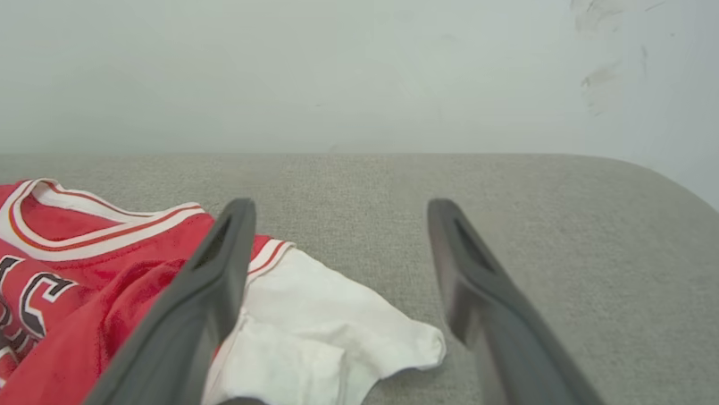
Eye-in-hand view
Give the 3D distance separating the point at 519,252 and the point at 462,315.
22.4 cm
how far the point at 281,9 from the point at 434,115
24.2 cm
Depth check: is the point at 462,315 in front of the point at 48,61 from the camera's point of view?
Yes
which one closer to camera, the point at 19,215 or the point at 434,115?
The point at 19,215
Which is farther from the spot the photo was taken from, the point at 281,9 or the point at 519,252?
The point at 281,9
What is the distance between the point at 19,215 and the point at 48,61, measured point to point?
36.0 cm
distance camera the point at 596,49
55.5 cm
